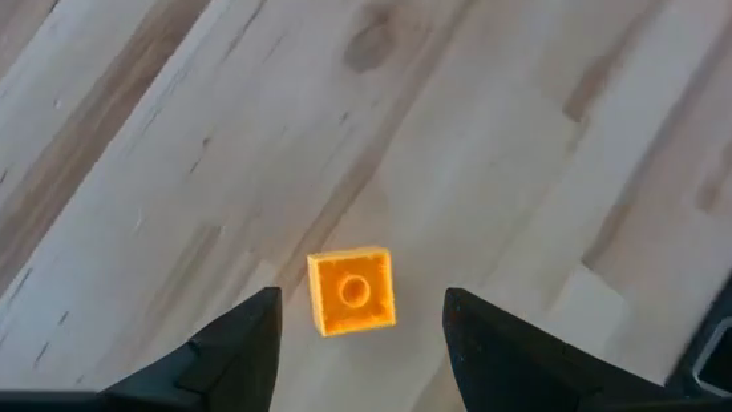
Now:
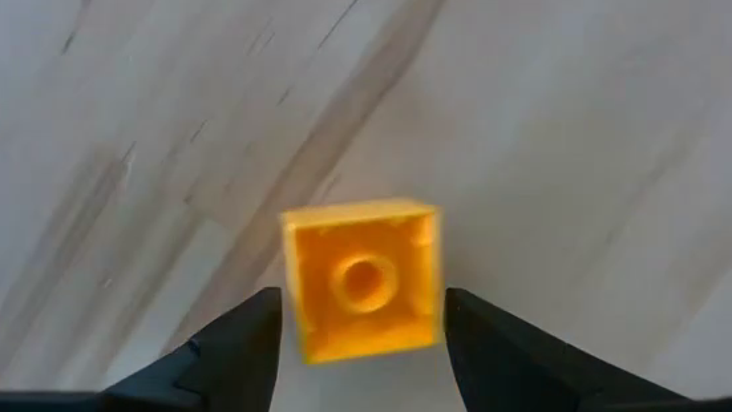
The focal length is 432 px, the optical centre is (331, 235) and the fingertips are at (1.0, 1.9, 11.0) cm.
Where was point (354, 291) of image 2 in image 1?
[348, 296]
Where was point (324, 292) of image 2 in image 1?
[334, 296]
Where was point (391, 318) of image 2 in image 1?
[369, 310]
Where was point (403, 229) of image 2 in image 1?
[374, 261]
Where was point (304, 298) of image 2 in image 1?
[322, 300]
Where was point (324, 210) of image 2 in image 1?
[331, 252]
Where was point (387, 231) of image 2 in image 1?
[366, 262]
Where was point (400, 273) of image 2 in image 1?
[373, 285]
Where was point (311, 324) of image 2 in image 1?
[326, 314]
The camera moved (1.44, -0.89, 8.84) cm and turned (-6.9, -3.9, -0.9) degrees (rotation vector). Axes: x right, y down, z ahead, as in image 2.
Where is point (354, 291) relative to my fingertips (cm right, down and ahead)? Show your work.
Same point in image 1: (348, 296)
Lens distortion: small
With the camera's turn undone = (348, 296) rotated by (6.9, 3.9, 0.9) degrees = (377, 244)
Parallax in y = 244 − 291 = -47 px
Pixels from centre = 244 − 235 = 9 px
Depth = (focal length × move down − pixels from centre × move ahead) ÷ parallax = (432 × (-0.89) − 9 × 8.84) ÷ (-47) = (-384.48 − 79.56) ÷ (-47) = -464.04 ÷ (-47) = 9.9 cm
Right of the camera = (x − centre x) × depth ÷ focal length = (354 − 331) × 9.9 ÷ 432 = 0.5 cm
Down from the camera = (y − centre y) × depth ÷ focal length = (291 − 235) × 9.9 ÷ 432 = 1.3 cm
From the fingertips = (right, down, depth) − fingertips = (0.5, 1.3, 9.9) − (1.0, 1.9, 11.0) = (-0.5, -0.6, -1.1) cm
Would closing now pinch that exact spot? yes
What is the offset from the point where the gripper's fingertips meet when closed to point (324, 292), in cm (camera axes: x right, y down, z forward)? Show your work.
Same point in image 1: (334, 296)
Lens distortion: small
With the camera's turn undone = (334, 296) rotated by (6.9, 3.9, 0.9) degrees = (363, 244)
Parallax in y = 244 − 292 = -48 px
Pixels from centre = 244 − 235 = 9 px
Depth = (focal length × move down − pixels from centre × move ahead) ÷ parallax = (432 × (-0.89) − 9 × 8.84) ÷ (-48) = (-384.48 − 79.56) ÷ (-48) = -464.04 ÷ (-48) = 9.7 cm
Right of the camera = (x − centre x) × depth ÷ focal length = (324 − 331) × 9.7 ÷ 432 = -0.2 cm
Down from the camera = (y − centre y) × depth ÷ focal length = (292 − 235) × 9.7 ÷ 432 = 1.3 cm
From the fingertips = (right, down, depth) − fingertips = (-0.2, 1.3, 9.7) − (1.0, 1.9, 11.0) = (-1.2, -0.6, -1.3) cm
Would closing now pinch that exact spot? maybe
